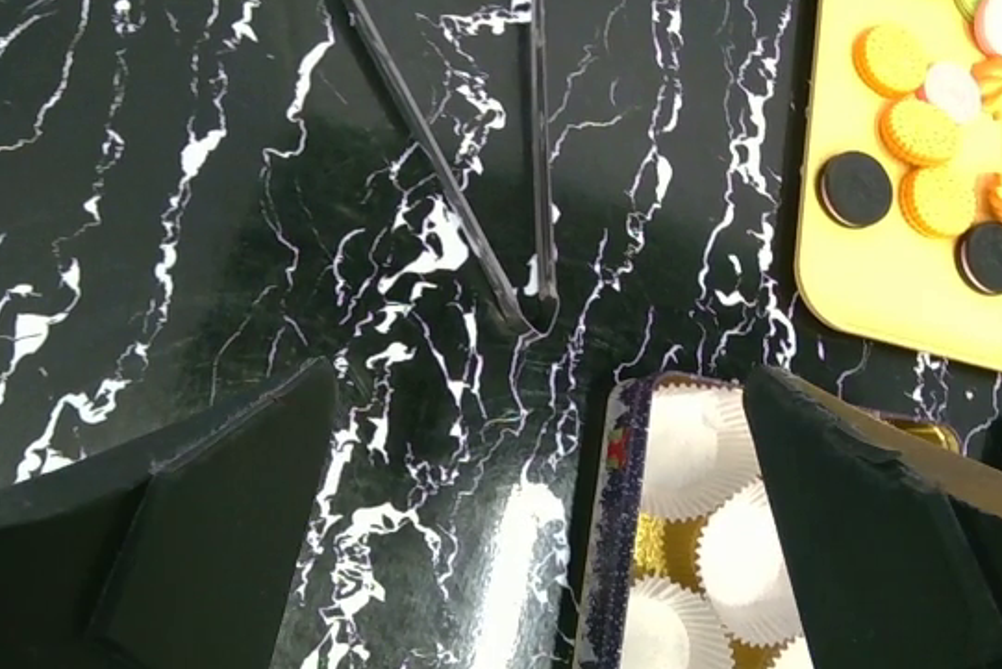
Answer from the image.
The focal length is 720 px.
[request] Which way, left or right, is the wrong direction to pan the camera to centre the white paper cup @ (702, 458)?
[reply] left
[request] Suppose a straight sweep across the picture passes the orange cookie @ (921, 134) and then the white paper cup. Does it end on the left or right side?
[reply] left
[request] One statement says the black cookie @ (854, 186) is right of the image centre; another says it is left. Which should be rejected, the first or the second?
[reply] the second
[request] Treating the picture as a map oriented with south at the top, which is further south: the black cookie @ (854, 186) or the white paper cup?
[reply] the black cookie
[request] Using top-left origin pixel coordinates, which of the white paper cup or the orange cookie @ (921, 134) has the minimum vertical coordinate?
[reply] the orange cookie
